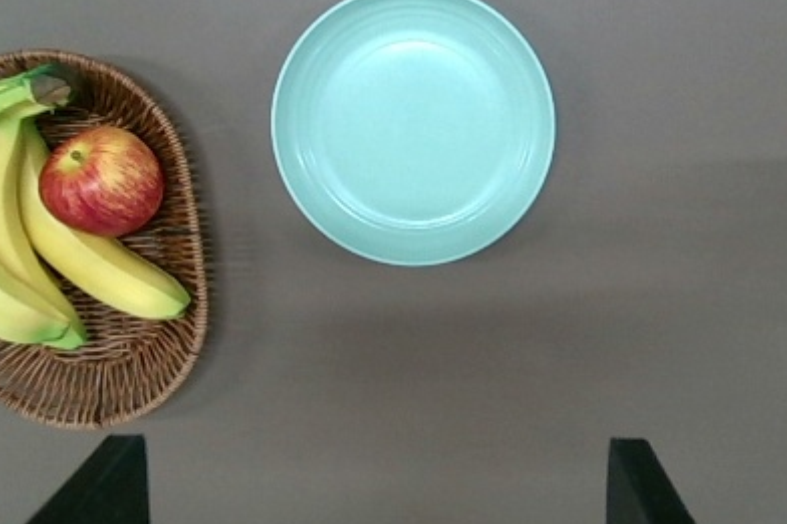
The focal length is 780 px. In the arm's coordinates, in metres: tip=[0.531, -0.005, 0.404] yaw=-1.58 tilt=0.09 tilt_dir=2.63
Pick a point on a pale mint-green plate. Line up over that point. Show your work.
Pale mint-green plate: at (412, 101)
Going straight down, the gripper lands at: (441, 150)
Offset right in the picture ≈ -0.020 m
Offset up in the picture ≈ 0.036 m
Picture right, in the arm's axes = (cos(yaw), sin(yaw)) = (cos(-1.58), sin(-1.58)) = (-0.009, -1.000)
Picture up, in the arm's axes = (-sin(yaw), cos(yaw)) = (1.000, -0.009)
Move = offset right * picture right + offset up * picture up = -0.020 * (-0.009, -1.000) + 0.036 * (1.000, -0.009) = (0.036, 0.020) m
Goal = tip + move = (0.531, -0.005) + (0.036, 0.020) = (0.567, 0.015) m
Length of the move = sqrt(0.036^2 + 0.020^2) = 0.041 m
Already lined up (within 0.02 m)? 0.041 >= 0.02, so no
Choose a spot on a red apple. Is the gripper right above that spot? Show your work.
Red apple: at (99, 179)
Going straight down, the gripper lands at: (441, 150)
Offset right in the picture ≈ -0.228 m
Offset up in the picture ≈ -0.008 m
Picture right, in the arm's axes = (cos(yaw), sin(yaw)) = (cos(-1.58), sin(-1.58)) = (-0.009, -1.000)
Picture up, in the arm's axes = (-sin(yaw), cos(yaw)) = (1.000, -0.009)
Move = offset right * picture right + offset up * picture up = -0.228 * (-0.009, -1.000) + (-0.008) * (1.000, -0.009) = (-0.006, 0.228) m
Goal = tip + move = (0.531, -0.005) + (-0.006, 0.228) = (0.525, 0.223) m
Length of the move = sqrt((-0.006)^2 + 0.228^2) = 0.228 m
Lined up (within 0.02 m)? 0.228 >= 0.02, so no
